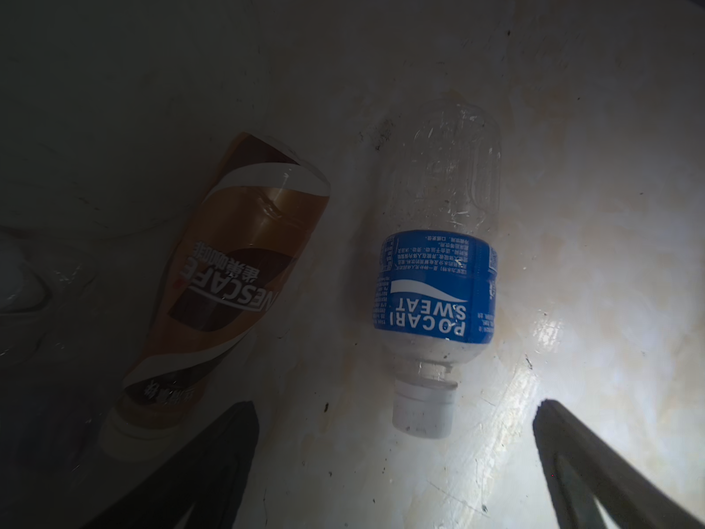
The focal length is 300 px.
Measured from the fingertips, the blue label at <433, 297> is 52mm away.
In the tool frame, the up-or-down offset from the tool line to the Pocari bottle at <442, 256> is 25mm up.
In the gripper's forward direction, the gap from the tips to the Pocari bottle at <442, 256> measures 59mm.
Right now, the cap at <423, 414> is 49mm from the gripper tips.
